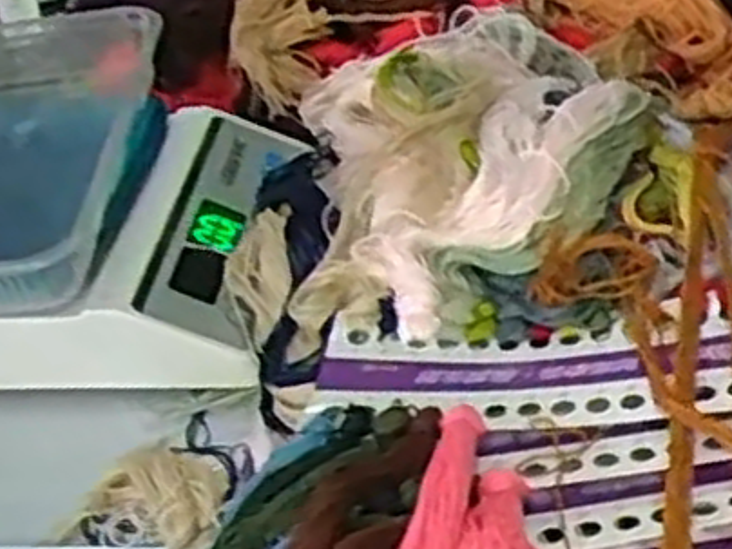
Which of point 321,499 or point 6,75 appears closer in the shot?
point 321,499

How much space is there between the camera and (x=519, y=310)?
1.792 feet

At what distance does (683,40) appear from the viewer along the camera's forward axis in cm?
73.1

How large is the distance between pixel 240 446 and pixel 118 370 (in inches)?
3.25

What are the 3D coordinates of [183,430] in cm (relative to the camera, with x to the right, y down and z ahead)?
(-8.9, 7.6, 60.0)

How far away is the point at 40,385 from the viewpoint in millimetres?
622

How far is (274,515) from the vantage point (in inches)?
18.55

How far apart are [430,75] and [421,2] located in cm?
10.3

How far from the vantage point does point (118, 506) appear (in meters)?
0.55

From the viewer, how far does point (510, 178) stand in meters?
0.57

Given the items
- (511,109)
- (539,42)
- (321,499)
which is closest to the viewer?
(321,499)

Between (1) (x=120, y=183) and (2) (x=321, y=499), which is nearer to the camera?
(2) (x=321, y=499)

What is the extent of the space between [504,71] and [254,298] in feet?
0.64

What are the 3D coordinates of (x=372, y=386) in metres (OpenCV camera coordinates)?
(0.003, 0.047, 0.512)

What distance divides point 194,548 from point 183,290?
0.485ft

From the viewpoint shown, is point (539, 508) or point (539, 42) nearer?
point (539, 508)

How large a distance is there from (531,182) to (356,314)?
0.10m

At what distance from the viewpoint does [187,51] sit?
78.4cm

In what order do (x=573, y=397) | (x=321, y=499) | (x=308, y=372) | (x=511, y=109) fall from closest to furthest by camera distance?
(x=321, y=499)
(x=573, y=397)
(x=308, y=372)
(x=511, y=109)

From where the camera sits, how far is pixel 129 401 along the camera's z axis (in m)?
0.61

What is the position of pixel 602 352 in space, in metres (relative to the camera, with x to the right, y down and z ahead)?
(0.099, 0.033, 0.516)

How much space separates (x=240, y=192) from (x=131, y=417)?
0.14 m

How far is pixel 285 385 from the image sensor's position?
1.769 feet
